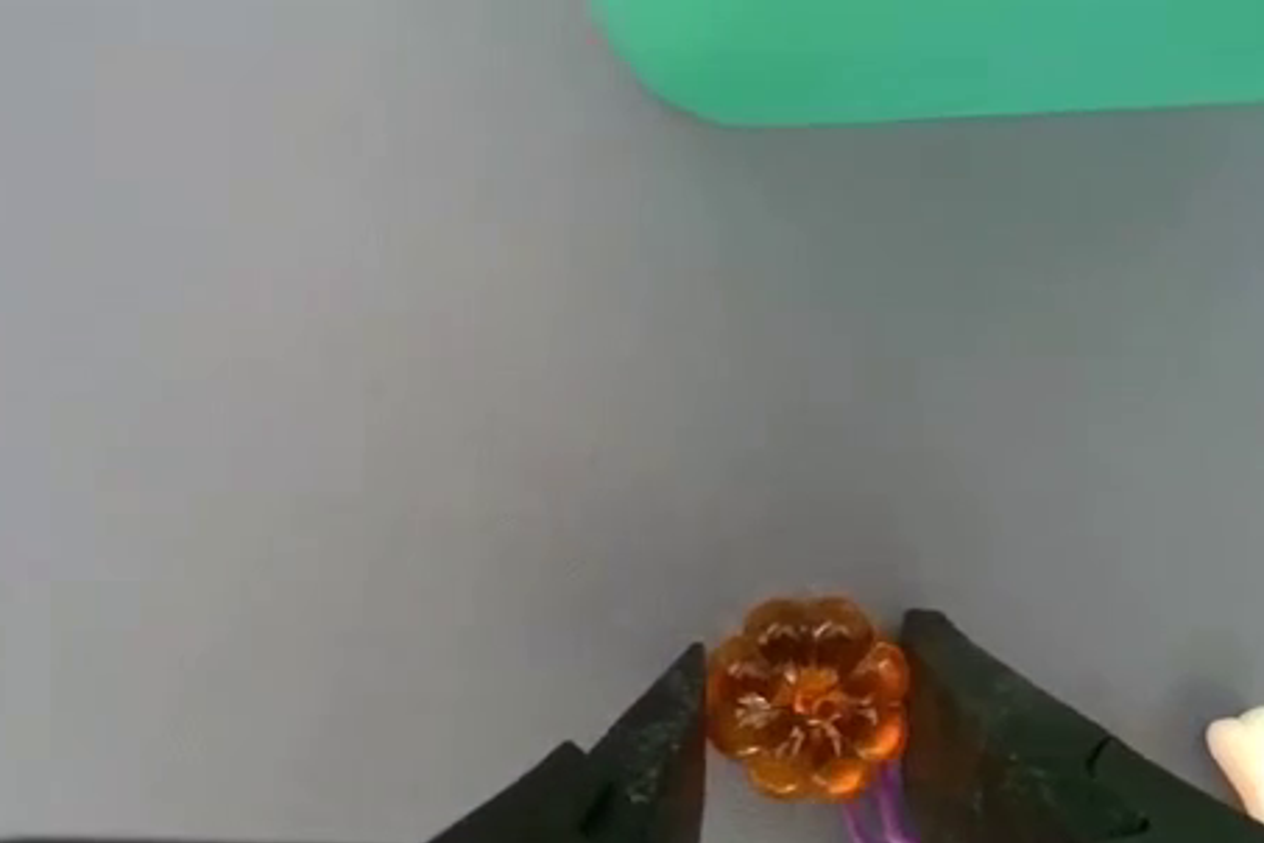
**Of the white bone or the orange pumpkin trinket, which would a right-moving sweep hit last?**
the white bone

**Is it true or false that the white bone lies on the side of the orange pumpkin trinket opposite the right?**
false

